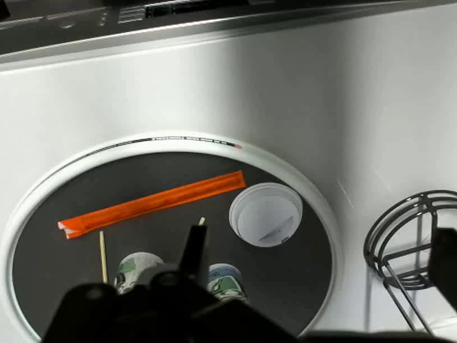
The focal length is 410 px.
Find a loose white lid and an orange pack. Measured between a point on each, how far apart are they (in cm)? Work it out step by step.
Loose white lid: pixel (266, 215), depth ≈ 50.2 cm
Orange pack: pixel (154, 203), depth ≈ 48.7 cm
Offset in the image plane ≈ 13.4 cm
Depth offset = 50.2 − 48.7 = 1.5 cm
Total distance = √(offset in the image plane² + depth offset²) = √(13.4² + 1.5²) = 13.5 cm
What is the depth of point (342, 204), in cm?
54.7
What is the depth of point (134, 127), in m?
0.452
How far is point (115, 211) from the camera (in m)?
0.487
